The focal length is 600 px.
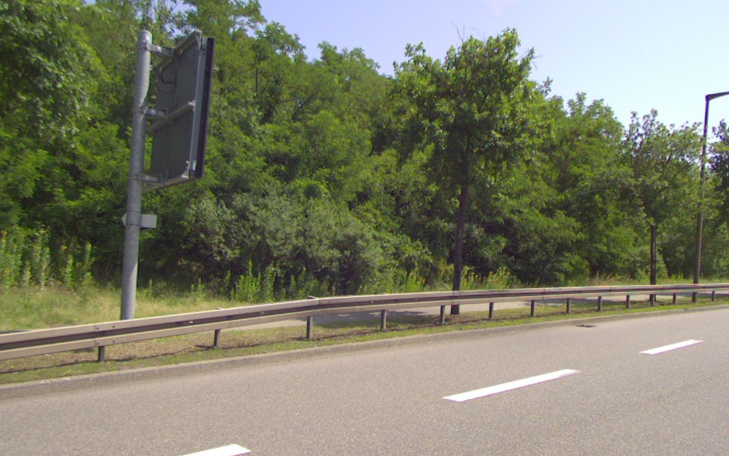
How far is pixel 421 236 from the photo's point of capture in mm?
24978

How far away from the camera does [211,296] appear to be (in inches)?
668

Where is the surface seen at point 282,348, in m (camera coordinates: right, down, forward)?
(-1.34, 1.88, 9.59)

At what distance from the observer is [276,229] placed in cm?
1776

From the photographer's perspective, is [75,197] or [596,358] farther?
[75,197]

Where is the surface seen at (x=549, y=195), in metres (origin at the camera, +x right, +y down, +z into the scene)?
(7.92, -1.31, 26.27)

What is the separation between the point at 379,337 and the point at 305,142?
1122cm

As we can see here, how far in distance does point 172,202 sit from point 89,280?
3.42 metres

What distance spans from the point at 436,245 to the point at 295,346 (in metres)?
15.8

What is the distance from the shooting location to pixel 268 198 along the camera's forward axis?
18766 millimetres

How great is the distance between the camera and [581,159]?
2846 centimetres

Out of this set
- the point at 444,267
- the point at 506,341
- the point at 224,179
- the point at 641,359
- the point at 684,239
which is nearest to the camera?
the point at 641,359

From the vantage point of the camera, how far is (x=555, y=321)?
15.4 metres

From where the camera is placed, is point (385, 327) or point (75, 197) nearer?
point (385, 327)

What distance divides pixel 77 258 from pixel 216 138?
5667 millimetres

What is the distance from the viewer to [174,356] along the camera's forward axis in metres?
8.37

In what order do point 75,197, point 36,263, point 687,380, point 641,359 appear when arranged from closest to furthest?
point 687,380
point 641,359
point 36,263
point 75,197

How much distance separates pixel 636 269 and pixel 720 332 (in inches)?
997

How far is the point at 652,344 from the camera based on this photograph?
11865 millimetres

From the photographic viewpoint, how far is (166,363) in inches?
315

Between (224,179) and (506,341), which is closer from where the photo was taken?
(506,341)

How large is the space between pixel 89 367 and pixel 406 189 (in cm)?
1991

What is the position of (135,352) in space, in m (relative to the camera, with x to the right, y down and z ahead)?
(-3.46, 1.79, 8.73)
